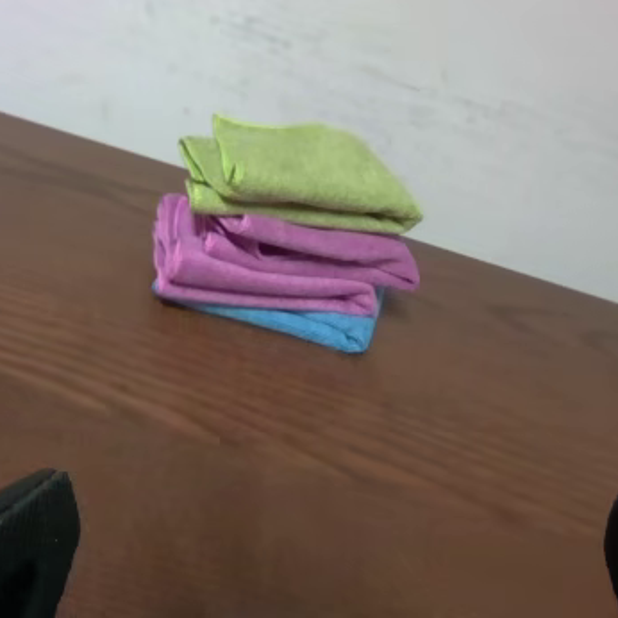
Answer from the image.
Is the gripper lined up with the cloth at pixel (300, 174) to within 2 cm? no
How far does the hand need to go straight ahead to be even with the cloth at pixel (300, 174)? 313 mm
